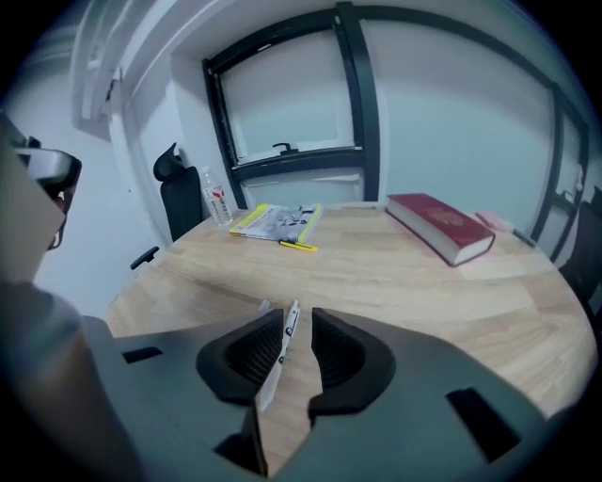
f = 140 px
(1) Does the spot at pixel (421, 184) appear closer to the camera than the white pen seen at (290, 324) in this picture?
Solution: no
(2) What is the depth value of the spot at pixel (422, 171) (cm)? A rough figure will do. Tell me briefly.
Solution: From the lens, the spot at pixel (422, 171) is about 61 cm away.
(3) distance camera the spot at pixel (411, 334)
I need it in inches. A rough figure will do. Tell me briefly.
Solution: From where the picture was taken, the spot at pixel (411, 334) is about 2 in away.
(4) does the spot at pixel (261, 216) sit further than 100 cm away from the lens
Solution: no
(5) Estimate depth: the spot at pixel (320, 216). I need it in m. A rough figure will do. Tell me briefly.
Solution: The depth of the spot at pixel (320, 216) is 0.44 m.
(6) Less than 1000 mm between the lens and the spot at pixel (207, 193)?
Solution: yes
